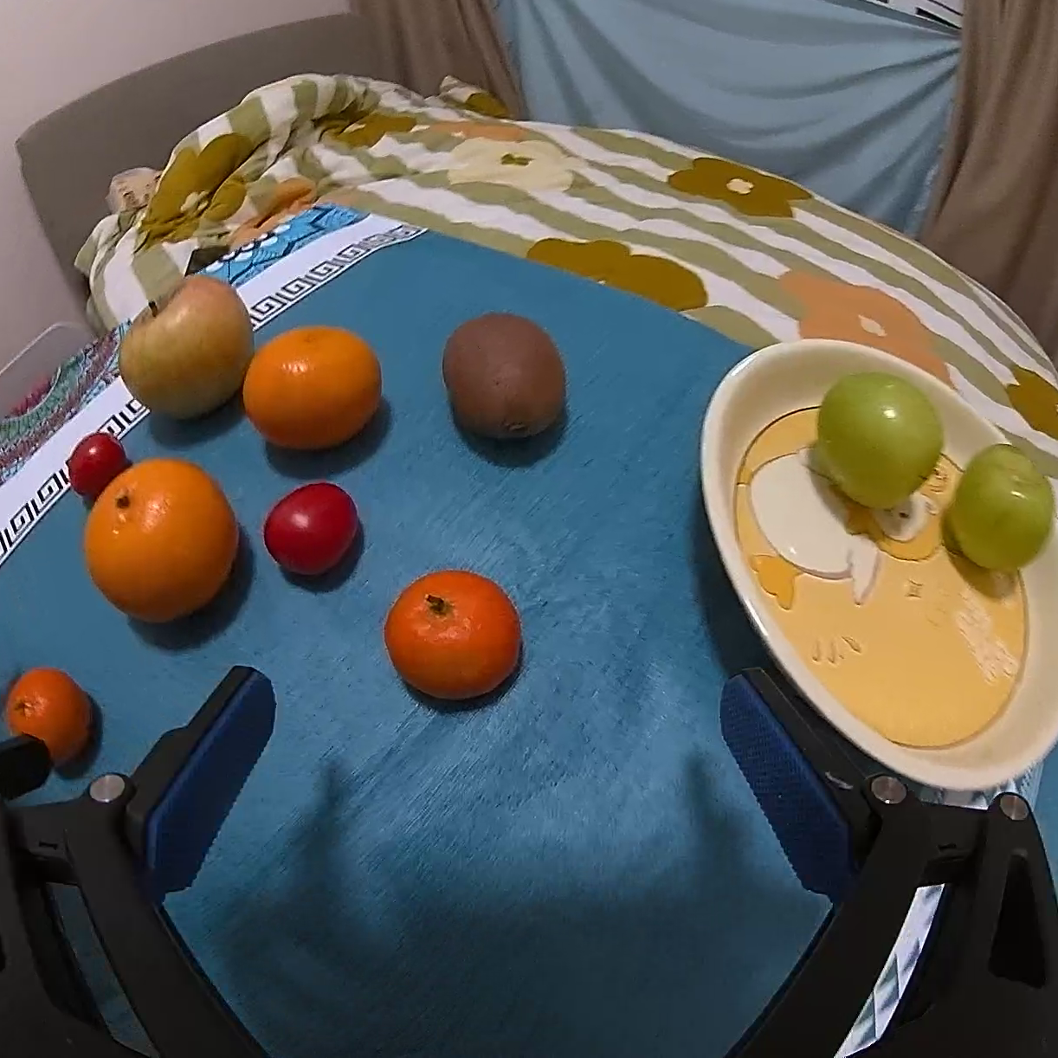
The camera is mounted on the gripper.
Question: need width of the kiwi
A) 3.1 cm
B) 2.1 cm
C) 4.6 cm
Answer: C) 4.6 cm

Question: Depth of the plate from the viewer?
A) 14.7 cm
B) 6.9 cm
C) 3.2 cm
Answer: A) 14.7 cm

